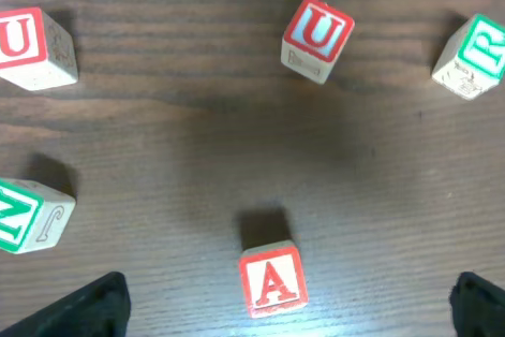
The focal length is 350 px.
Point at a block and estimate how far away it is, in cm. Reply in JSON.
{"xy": [28, 45], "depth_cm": 17.5}
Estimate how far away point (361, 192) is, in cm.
20.7
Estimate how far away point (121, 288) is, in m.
0.093
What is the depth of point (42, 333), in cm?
6.4
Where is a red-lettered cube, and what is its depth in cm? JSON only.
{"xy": [273, 277], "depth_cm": 17.0}
